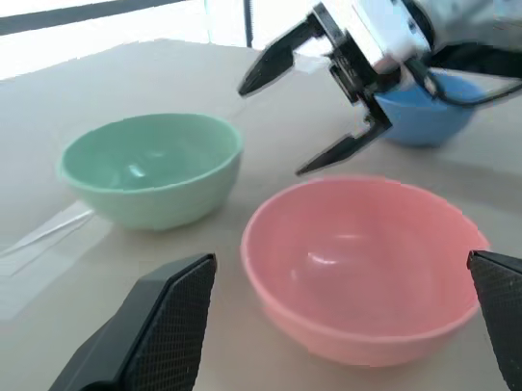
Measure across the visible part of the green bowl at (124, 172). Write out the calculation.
Real size ≈ 12.8 cm
Edges: (61, 172), (238, 172)
Size in pixels = 238 - 61 = 177 px
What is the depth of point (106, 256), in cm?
28.8
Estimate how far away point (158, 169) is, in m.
0.351
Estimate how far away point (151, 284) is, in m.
0.076
